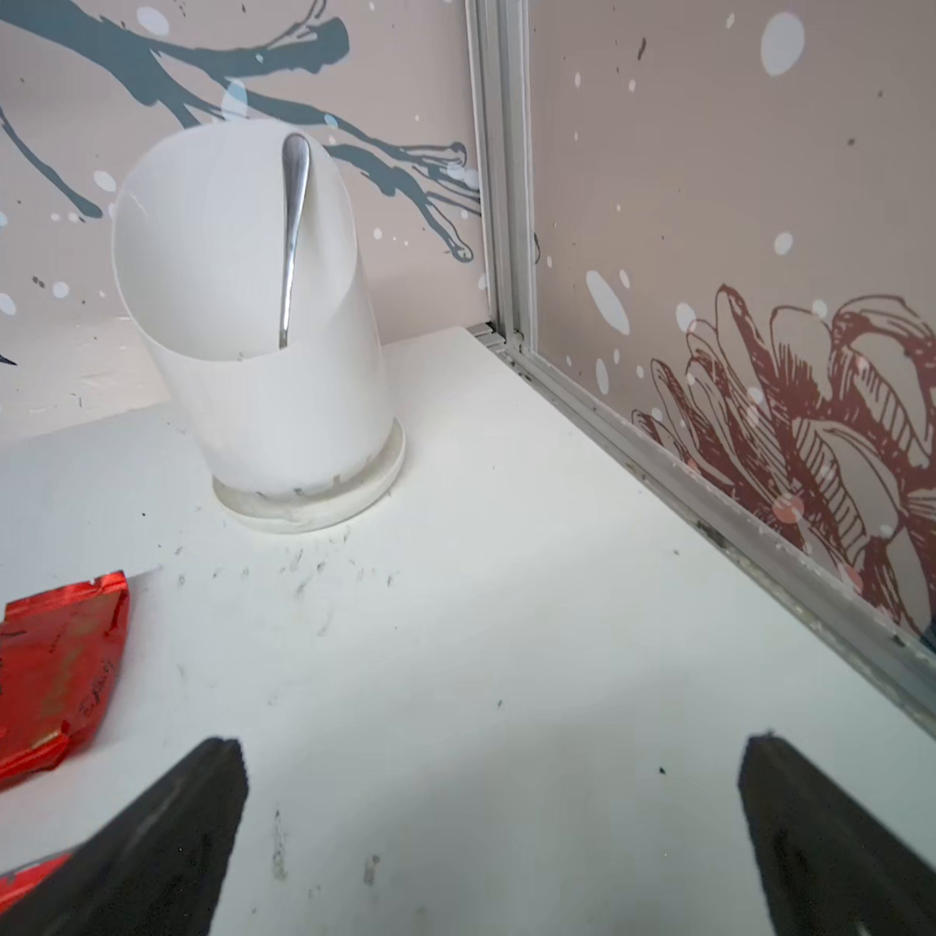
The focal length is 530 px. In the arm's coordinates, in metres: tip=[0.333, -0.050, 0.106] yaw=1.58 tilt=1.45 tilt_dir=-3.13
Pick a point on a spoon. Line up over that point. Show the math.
Spoon: pixel (296, 169)
Going straight down, the gripper lands: below the image
Gap right in the image ≈ -0.102 m
Gap up in the image ≈ 0.263 m
Image right, in the arm's axes = (cos(yaw), sin(yaw)) = (cos(1.58), sin(1.58)) = (-0.009, 1.000)
Image up, in the arm's axes = (-sin(yaw), cos(yaw)) = (-1.000, -0.009)
Move = gap right × image right + gap up × image up = -0.102 × (-0.009, 1.000) + 0.263 × (-1.000, -0.009) = (-0.262, -0.104) m
Goal = tip + move = (0.333, -0.050) + (-0.262, -0.104) = (0.071, -0.154) m
Length of the move = √((-0.262)² + (-0.104)²) = 0.282 m
Lined up before the move (within 0.02 m)? 0.282 ≥ 0.02, so no
